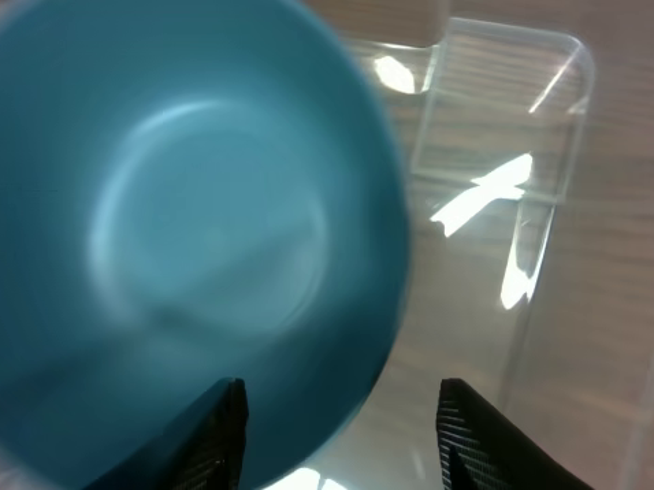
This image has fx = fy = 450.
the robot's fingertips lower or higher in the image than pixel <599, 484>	higher
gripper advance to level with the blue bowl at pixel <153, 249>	10.6 centimeters
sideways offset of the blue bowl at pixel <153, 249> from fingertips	left 8.1 centimeters
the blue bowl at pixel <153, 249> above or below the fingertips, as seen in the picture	above
